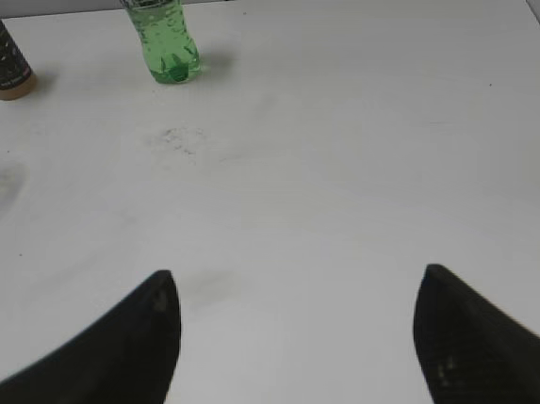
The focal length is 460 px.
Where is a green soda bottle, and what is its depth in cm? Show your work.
Position in the image: (171, 52)
Endpoints: (143, 45), (186, 28)
Size in pixels = √((186 − 143)² + (45 − 28)²) = 46 px
Actual size ≈ 5.0 cm
Depth = focal length × actual size / size in pixels = 460 × 5.0 / 46 = 50.0 cm
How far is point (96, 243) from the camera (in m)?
0.412
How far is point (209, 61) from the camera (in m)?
0.556
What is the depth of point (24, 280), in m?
0.395
